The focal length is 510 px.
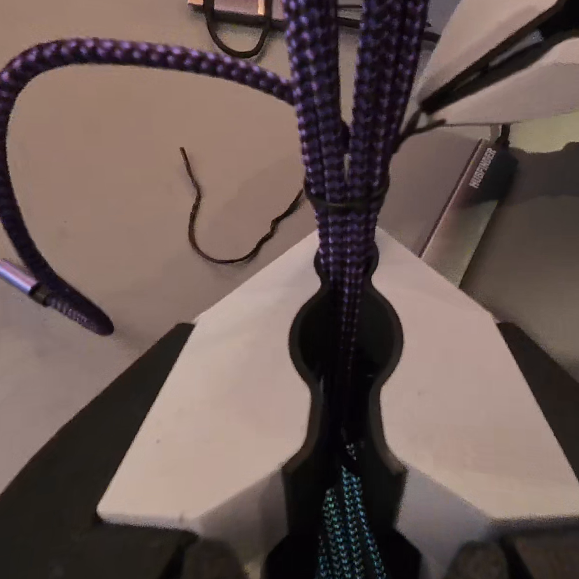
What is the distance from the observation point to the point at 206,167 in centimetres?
22.1

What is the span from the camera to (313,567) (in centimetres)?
17.8

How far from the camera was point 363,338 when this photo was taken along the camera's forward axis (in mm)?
109

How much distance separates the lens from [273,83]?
0.091 m

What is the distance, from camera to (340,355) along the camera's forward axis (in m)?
0.128

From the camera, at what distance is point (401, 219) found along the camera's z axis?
225 mm

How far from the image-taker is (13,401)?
184mm
